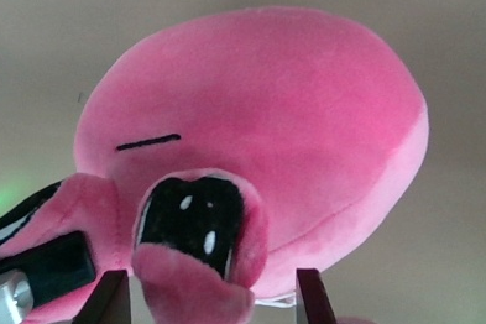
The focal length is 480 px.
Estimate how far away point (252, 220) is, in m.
0.142
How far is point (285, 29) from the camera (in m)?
0.202
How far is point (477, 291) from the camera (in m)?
0.586
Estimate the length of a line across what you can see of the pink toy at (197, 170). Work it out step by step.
Actual size ≈ 12.2 cm
Endpoints: (94, 90), (323, 268)
Size in pixels = √((323 − 94)² + (268 − 90)²) = 290 px
